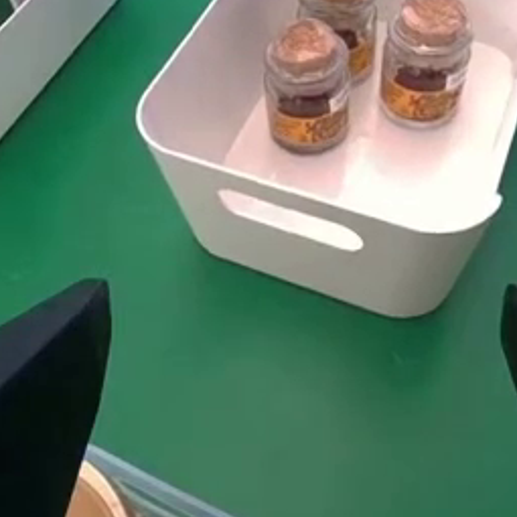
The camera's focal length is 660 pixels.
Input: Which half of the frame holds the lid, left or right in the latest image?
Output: right
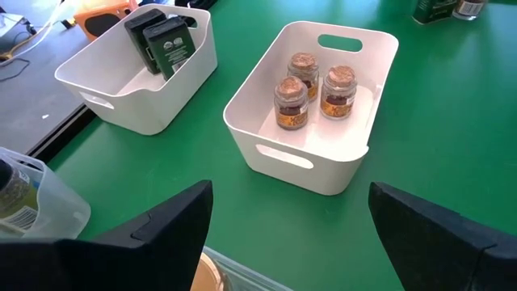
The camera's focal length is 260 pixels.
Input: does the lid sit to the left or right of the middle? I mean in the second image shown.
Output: right
